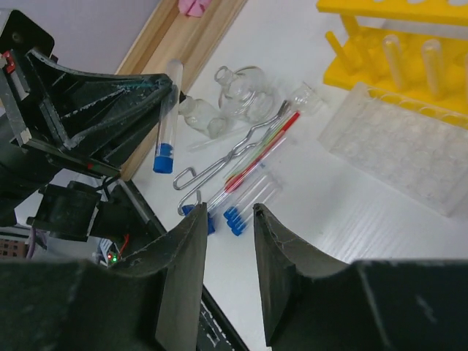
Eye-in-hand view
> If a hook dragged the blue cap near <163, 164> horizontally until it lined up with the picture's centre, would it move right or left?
right
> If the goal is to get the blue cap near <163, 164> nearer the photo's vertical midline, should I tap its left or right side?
left
